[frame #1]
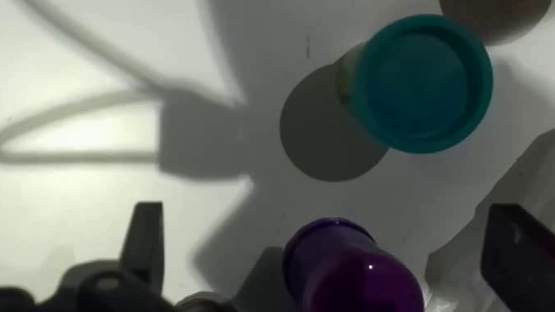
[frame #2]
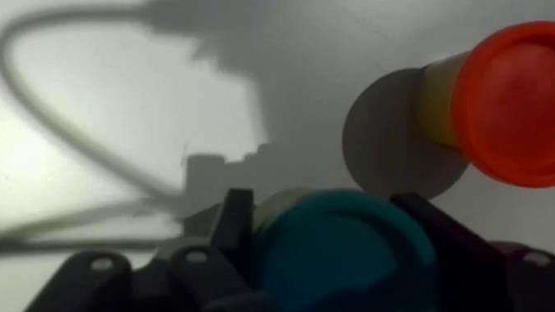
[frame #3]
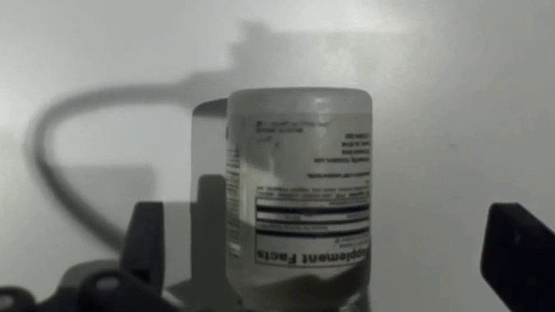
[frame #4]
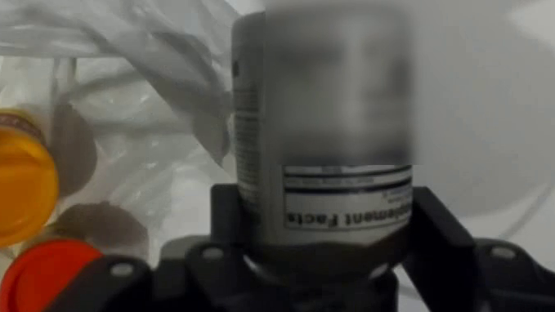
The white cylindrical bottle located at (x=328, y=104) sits 13.8 centimeters from the camera.
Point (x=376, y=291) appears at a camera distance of 15.1 centimeters.
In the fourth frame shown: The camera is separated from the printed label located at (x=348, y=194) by 14.3 centimeters.
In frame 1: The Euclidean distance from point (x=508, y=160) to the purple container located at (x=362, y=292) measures 11.6 centimeters.
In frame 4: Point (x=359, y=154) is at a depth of 14.2 centimeters.
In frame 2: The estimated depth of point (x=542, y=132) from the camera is 20.0 centimeters.
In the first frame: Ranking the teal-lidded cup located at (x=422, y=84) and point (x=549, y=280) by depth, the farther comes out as the teal-lidded cup located at (x=422, y=84).
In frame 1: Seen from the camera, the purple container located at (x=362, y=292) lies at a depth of 22.7 centimeters.
